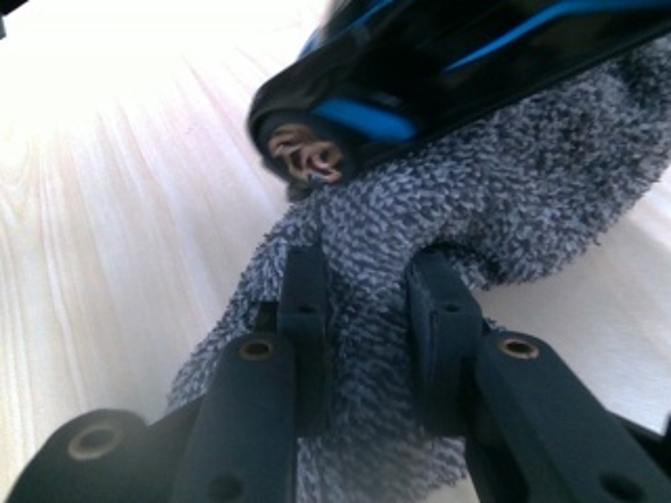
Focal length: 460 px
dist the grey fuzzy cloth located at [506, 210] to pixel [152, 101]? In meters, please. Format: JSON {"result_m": 0.222}
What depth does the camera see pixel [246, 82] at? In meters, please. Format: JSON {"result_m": 0.236}
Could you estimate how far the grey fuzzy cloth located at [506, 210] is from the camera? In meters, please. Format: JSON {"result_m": 0.097}
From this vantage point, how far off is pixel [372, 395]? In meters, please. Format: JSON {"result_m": 0.085}
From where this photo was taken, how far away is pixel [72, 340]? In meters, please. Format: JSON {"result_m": 0.191}
